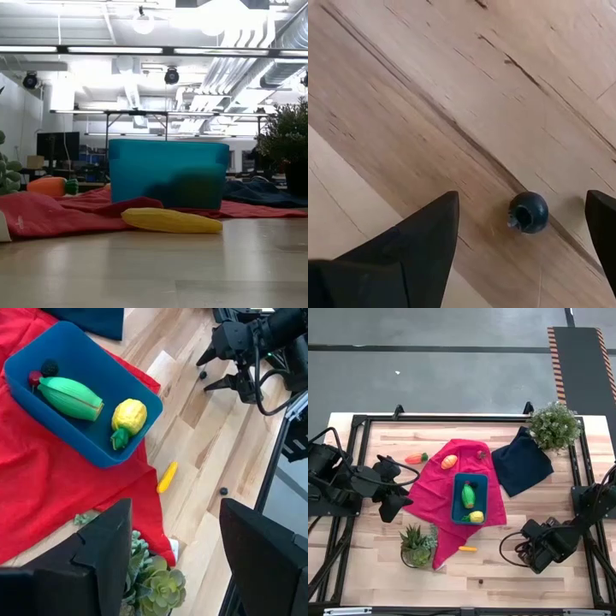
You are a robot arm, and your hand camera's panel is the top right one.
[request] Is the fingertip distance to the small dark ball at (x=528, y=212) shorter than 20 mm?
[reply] Yes.
